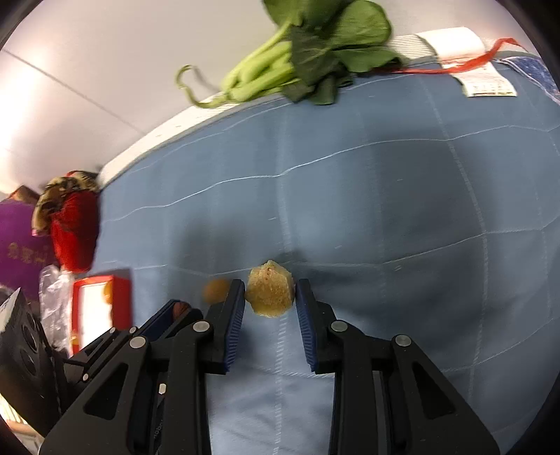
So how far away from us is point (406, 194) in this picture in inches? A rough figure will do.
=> The camera is 4 inches from point (406, 194).
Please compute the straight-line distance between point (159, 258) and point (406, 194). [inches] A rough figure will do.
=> Straight line: 9 inches.
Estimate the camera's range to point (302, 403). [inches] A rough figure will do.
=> The depth is 4 inches.
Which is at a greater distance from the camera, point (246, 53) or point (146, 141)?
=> That would be point (146, 141).
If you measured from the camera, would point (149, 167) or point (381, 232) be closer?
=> Going with point (381, 232).
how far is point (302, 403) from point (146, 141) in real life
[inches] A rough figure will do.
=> I'd say 15 inches.
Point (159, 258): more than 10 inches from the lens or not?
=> No.
